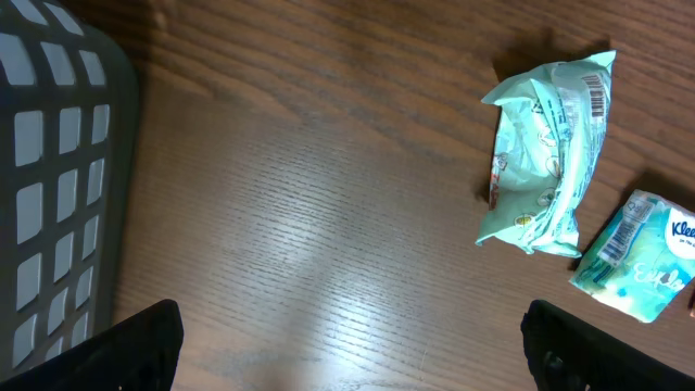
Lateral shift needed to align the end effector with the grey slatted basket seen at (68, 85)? About 13 cm left, I think.
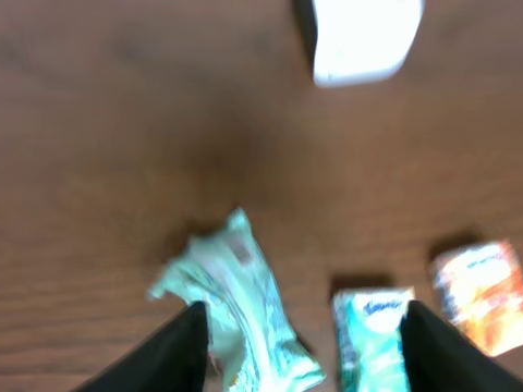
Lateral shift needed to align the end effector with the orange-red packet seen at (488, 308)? About 13 cm right, I think.
